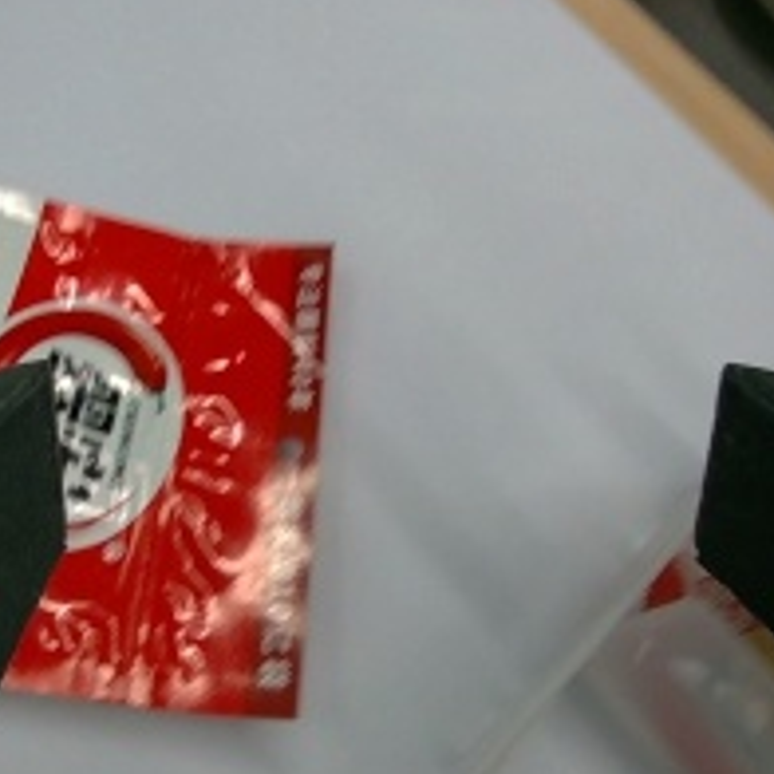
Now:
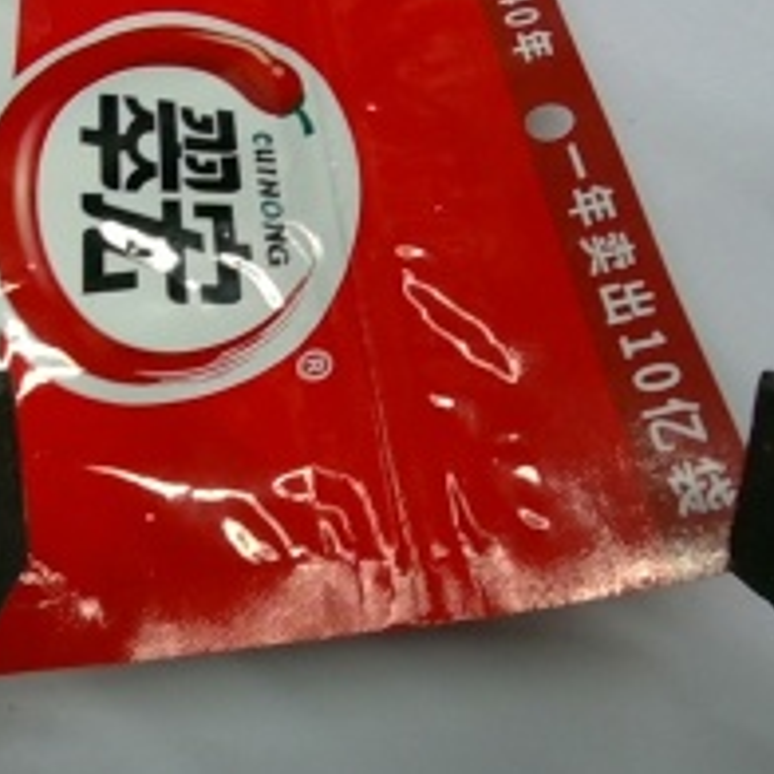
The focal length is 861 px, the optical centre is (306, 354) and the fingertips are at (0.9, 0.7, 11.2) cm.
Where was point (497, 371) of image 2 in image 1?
[204, 581]
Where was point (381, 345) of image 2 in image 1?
[152, 549]
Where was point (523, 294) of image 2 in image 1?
[235, 544]
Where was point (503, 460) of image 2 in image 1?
[189, 630]
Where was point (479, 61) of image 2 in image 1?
[267, 399]
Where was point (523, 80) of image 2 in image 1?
[285, 419]
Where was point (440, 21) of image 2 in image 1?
[256, 366]
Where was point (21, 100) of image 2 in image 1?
[6, 337]
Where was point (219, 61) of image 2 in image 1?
[125, 347]
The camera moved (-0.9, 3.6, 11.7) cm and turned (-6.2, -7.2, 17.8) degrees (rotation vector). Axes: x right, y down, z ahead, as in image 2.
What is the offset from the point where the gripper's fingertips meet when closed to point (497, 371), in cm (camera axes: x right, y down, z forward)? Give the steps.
Same point in image 1: (204, 581)
Lens distortion: small
Corrected for the turn = (204, 581) rotated by (6.2, 7.2, -17.8) degrees = (370, 488)
Shift in x = 370 - 497 = -127 px
Pixels from centre = 370 - 306 = 64 px
Depth = (focal length · move right - pixels from centre · move ahead) / shift = (861 · (-0.9) - 64 · 11.7) / (-127) = (-774.9 - 748.8) / (-127) = -1523.7 / (-127) = 12.0 cm
Right of the camera = (x - centre x) · depth / focal length = (497 - 306) · 12.0 / 861 = 2.7 cm
Down from the camera = (y - centre y) · depth / focal length = (371 - 354) · 12.0 / 861 = 0.2 cm
From the fingertips = (right, down, depth) - fingertips = (2.7, 0.2, 12.0) - (0.9, 0.7, 11.2) = (1.8, -0.5, 0.8) cm
Between the fingers? maybe
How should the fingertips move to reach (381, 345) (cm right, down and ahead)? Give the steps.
Same point in image 1: (152, 549)
Lens distortion: small
Corrected for the turn = (152, 549) rotated by (6.2, 7.2, -17.8) degrees = (313, 473)
Shift in y = 473 - 345 = 128 px
Pixels from centre = 473 - 354 = 119 px
Depth = (focal length · move down - pixels from centre · move ahead) / shift = (861 · 3.6 - 119 · 11.7) / 128 = (3099.6 - 1392.3) / 128 = 1707.3 / 128 = 13.3 cm
Right of the camera = (x - centre x) · depth / focal length = (381 - 306) · 13.3 / 861 = 1.2 cm
Down from the camera = (y - centre y) · depth / focal length = (345 - 354) · 13.3 / 861 = -0.1 cm
From the fingertips = (right, down, depth) - fingertips = (1.2, -0.1, 13.3) - (0.9, 0.7, 11.2) = (0.3, -0.8, 2.1) cm
Between the fingers? no
